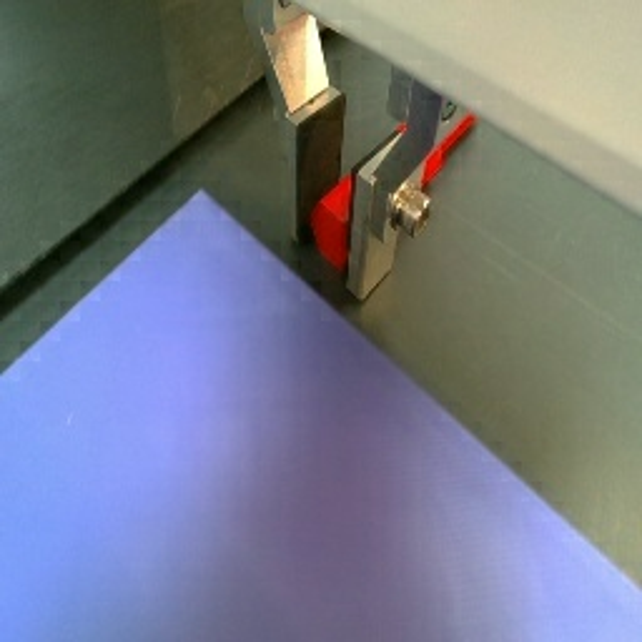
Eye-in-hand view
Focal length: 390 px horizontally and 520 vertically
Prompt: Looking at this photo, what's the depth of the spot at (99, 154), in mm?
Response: 153 mm

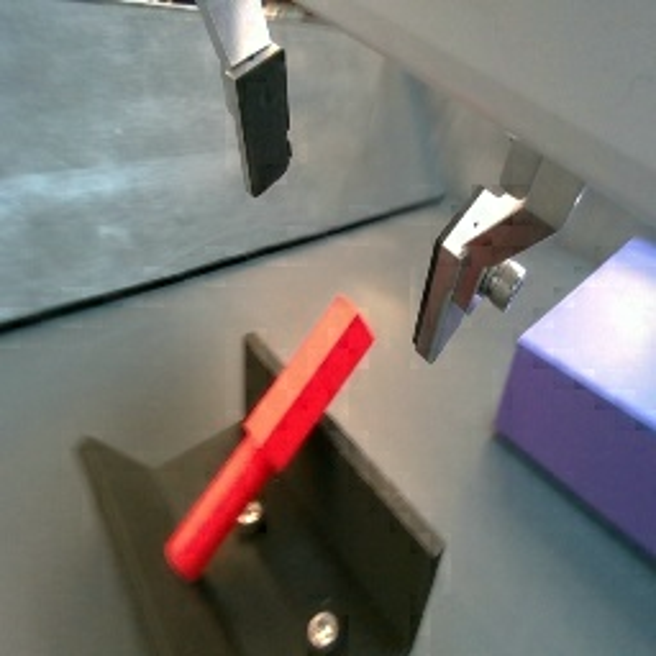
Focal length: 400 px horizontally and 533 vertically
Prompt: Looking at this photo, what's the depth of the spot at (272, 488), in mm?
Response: 195 mm

